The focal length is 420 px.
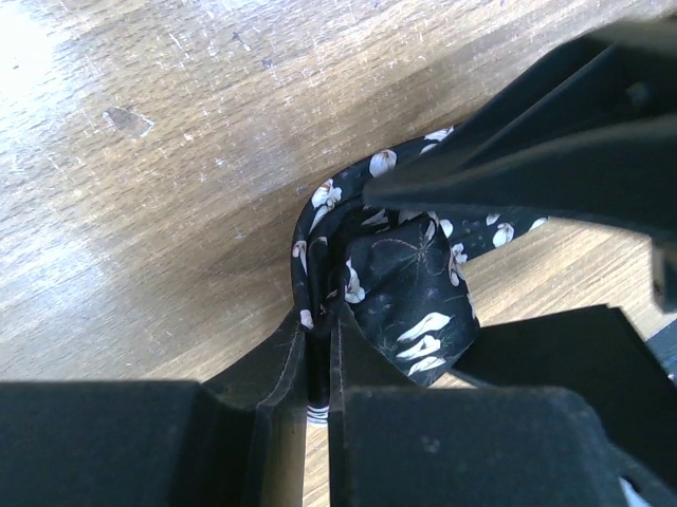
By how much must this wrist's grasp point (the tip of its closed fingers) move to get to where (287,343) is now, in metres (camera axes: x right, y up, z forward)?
(-0.007, -0.002, -0.048)

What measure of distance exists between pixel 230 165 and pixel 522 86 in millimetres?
94

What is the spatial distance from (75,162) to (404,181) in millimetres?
95

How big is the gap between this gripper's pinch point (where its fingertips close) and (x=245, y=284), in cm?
3.2

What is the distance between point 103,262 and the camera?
0.13 metres

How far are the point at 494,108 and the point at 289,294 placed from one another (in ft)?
0.33

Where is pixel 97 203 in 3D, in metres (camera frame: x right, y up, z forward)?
(-0.073, 0.017, 0.123)

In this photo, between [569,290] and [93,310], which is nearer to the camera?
[93,310]

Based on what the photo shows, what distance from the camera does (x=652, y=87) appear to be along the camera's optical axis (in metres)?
0.09

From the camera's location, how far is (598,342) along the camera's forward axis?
0.485ft

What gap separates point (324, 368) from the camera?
4.81 inches

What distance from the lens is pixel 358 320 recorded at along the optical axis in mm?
144

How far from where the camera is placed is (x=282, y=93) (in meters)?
0.13

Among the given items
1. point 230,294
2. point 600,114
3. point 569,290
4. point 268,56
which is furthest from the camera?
point 569,290

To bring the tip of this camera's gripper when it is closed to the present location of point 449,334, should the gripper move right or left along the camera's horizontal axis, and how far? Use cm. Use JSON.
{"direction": "right", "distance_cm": 4.5}

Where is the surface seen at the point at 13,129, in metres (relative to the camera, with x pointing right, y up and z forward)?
(-0.086, 0.034, 0.107)

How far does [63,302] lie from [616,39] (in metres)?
0.17

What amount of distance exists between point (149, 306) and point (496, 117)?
131 mm

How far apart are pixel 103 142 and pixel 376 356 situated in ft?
0.32

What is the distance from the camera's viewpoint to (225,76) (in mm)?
123

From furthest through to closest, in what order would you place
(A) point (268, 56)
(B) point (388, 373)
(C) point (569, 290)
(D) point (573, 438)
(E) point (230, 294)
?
(C) point (569, 290) → (E) point (230, 294) → (A) point (268, 56) → (B) point (388, 373) → (D) point (573, 438)

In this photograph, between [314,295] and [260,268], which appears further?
[260,268]

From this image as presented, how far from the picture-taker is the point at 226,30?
0.12 m

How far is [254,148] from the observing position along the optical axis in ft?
0.45

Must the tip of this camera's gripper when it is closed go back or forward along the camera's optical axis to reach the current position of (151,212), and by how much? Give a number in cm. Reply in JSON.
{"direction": "back", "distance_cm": 1.8}

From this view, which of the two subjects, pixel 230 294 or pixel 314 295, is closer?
pixel 314 295

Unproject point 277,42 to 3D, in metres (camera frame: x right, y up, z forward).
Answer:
(-0.019, 0.066, 0.126)
